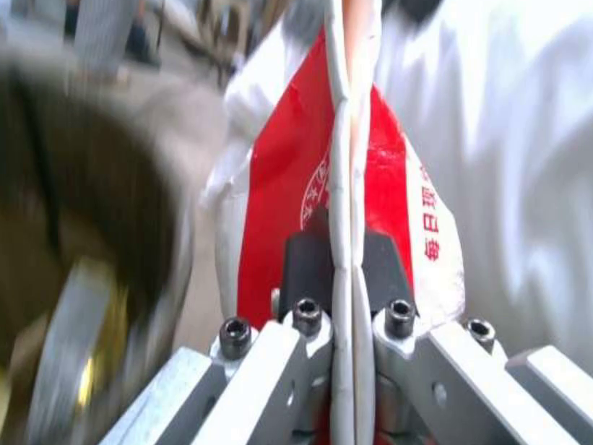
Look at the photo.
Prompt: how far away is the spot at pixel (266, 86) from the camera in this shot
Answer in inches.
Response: 30

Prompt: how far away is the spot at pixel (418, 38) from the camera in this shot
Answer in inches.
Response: 15

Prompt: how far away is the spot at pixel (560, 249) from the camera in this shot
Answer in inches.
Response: 9

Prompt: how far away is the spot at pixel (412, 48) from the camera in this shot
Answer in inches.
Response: 15

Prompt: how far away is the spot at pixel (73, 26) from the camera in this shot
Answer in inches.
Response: 62

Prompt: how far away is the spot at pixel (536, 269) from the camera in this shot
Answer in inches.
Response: 9

